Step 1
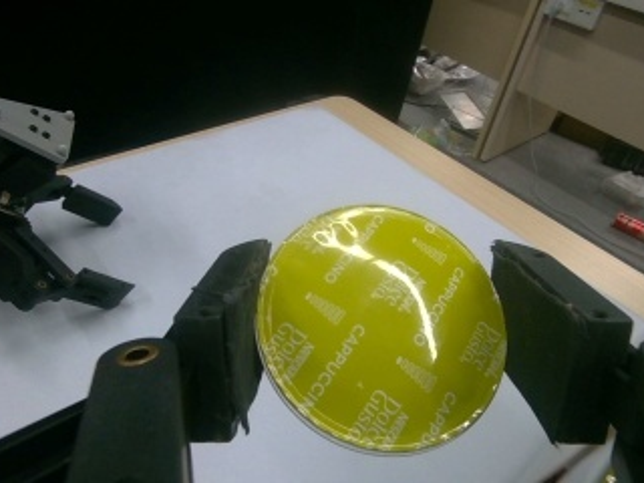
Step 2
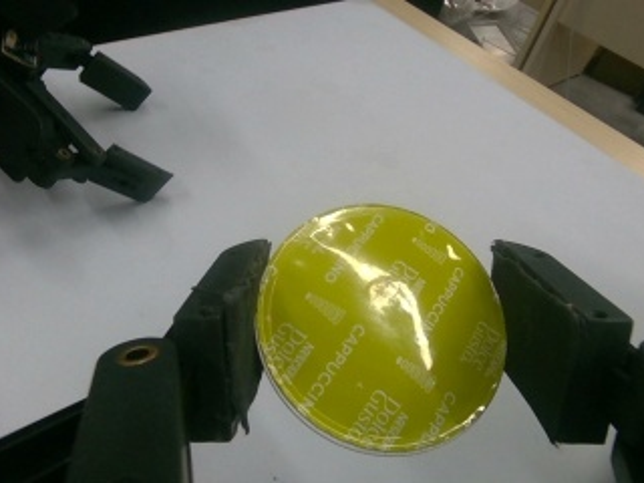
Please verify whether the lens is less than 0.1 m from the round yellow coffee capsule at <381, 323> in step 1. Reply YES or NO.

YES

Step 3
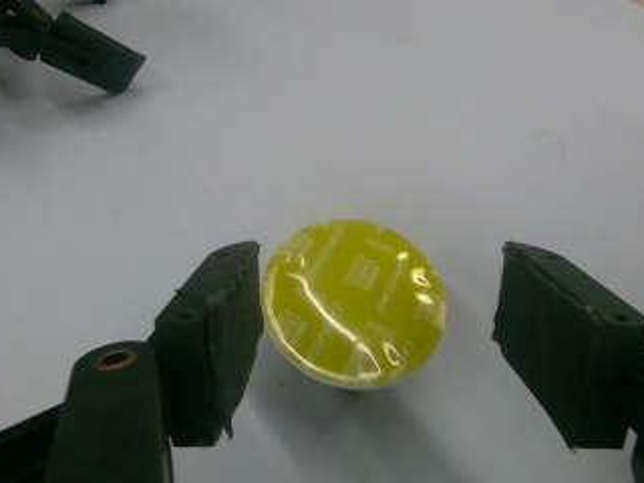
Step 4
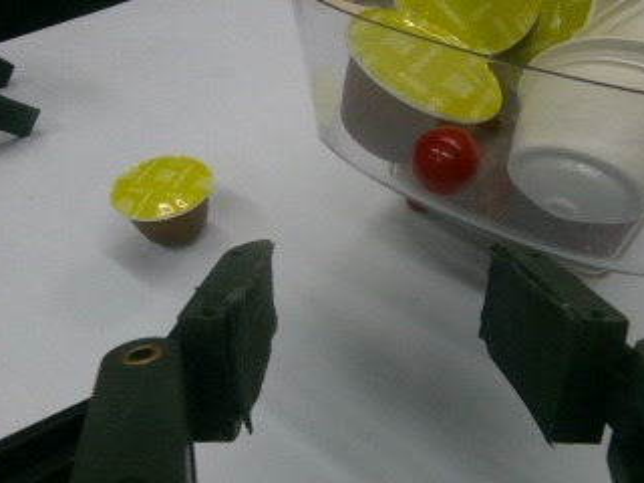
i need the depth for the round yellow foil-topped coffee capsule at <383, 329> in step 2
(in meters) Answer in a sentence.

The round yellow foil-topped coffee capsule at <383, 329> in step 2 has a depth from the camera of 0.083 m.

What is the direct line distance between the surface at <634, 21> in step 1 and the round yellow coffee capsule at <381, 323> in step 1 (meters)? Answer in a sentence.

The straight-line distance between the surface at <634, 21> in step 1 and the round yellow coffee capsule at <381, 323> in step 1 is 1.587 m.

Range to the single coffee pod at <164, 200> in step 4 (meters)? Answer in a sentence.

The estimated depth of the single coffee pod at <164, 200> in step 4 from the camera is 0.227 m.

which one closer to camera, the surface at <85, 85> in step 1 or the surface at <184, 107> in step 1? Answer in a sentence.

Looking at the surface at <85, 85> in step 1 and the surface at <184, 107> in step 1, what sits nearer the lens is the surface at <85, 85> in step 1.

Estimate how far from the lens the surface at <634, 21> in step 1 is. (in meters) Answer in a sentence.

The camera sees the surface at <634, 21> in step 1 at a depth of 1.221 m.

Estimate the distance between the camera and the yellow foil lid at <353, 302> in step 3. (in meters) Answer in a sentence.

The yellow foil lid at <353, 302> in step 3 appears at a camera distance of 0.122 m.

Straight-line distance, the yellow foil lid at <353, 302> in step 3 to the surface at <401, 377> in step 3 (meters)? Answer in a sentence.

A string stretched from the yellow foil lid at <353, 302> in step 3 to the surface at <401, 377> in step 3 would measure 0.024 m.

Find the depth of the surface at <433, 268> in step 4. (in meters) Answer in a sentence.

Relative to the camera, the surface at <433, 268> in step 4 sits at a depth of 0.240 m.

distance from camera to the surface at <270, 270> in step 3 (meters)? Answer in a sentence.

The camera is separated from the surface at <270, 270> in step 3 by 0.127 m.

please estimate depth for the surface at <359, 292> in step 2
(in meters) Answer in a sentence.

The z-distance from the camera to the surface at <359, 292> in step 2 is 0.086 m.

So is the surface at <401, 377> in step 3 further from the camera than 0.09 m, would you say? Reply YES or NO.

YES

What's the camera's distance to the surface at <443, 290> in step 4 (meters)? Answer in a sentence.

The photo places the surface at <443, 290> in step 4 at a depth of 0.229 m.

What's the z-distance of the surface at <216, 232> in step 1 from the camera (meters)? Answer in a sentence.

The distance between the lens and the surface at <216, 232> in step 1 is 0.389 m.

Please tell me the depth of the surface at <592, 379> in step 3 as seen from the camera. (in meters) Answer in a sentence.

Looking through the camera, the surface at <592, 379> in step 3 is about 0.068 m away.

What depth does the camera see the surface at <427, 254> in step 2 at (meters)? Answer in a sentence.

The estimated depth of the surface at <427, 254> in step 2 from the camera is 0.090 m.

